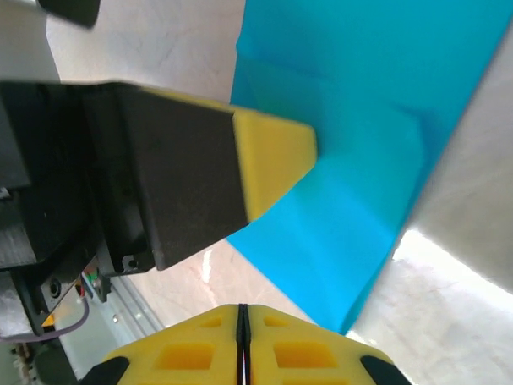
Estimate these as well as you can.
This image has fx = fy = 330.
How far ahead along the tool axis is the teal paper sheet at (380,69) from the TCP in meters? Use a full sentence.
The approach-axis offset between the TCP and the teal paper sheet at (380,69) is 0.043 m.
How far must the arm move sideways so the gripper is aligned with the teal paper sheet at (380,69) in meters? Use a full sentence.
I need to move sideways to line up with the teal paper sheet at (380,69), and the move is 0.043 m right.
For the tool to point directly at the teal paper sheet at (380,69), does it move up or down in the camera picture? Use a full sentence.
Seen from the hand camera, aiming at the teal paper sheet at (380,69) calls for a shift up.
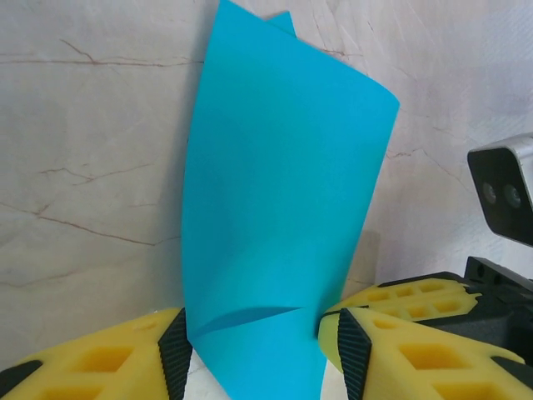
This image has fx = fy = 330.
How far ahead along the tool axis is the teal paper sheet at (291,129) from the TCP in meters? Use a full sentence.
The approach-axis offset between the TCP and the teal paper sheet at (291,129) is 0.051 m.
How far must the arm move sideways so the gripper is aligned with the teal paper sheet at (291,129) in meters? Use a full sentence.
I need to move sideways to line up with the teal paper sheet at (291,129), and the move is 0.010 m right.
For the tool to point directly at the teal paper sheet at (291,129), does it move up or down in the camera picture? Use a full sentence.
Seen from the hand camera, aiming at the teal paper sheet at (291,129) calls for a shift up.
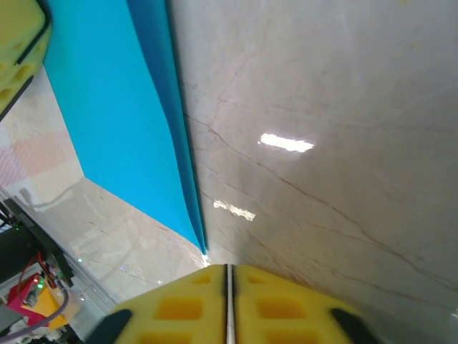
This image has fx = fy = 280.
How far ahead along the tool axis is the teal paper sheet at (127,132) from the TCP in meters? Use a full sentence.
The approach-axis offset between the TCP and the teal paper sheet at (127,132) is 0.032 m.
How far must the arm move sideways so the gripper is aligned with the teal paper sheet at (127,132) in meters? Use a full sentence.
I need to move sideways to line up with the teal paper sheet at (127,132), and the move is 0.038 m left.
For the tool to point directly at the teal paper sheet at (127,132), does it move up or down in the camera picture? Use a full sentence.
Seen from the hand camera, aiming at the teal paper sheet at (127,132) calls for a shift up.
